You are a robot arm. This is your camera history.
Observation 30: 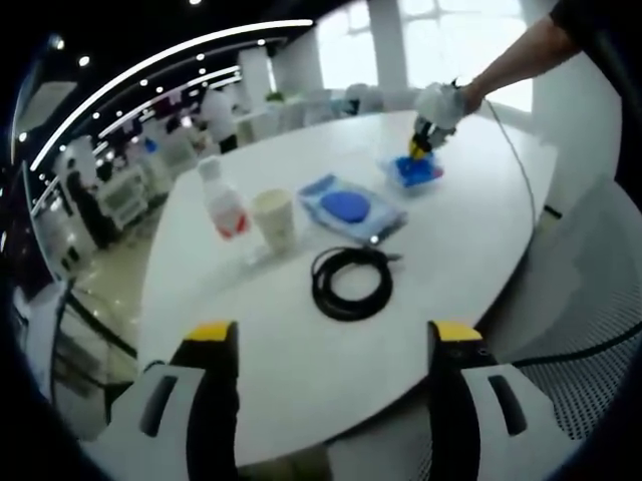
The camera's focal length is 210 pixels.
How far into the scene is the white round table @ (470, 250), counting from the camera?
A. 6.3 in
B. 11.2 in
B. 11.2 in
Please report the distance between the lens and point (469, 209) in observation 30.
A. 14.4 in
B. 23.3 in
A. 14.4 in
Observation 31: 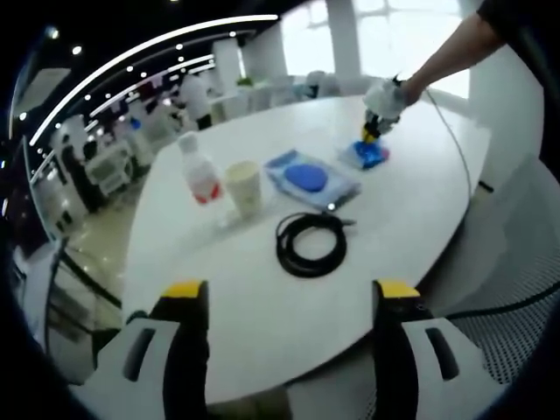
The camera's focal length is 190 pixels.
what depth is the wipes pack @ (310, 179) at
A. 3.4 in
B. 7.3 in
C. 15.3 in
C. 15.3 in
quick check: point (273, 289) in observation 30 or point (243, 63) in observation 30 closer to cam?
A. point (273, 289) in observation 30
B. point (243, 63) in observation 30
A. point (273, 289) in observation 30
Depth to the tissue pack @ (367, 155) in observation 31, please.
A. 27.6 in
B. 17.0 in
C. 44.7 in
B. 17.0 in
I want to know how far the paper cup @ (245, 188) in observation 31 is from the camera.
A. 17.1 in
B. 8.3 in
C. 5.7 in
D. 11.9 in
D. 11.9 in
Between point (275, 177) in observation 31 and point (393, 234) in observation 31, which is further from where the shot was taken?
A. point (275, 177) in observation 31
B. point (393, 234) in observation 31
A. point (275, 177) in observation 31
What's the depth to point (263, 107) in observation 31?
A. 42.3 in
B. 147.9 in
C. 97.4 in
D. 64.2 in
D. 64.2 in
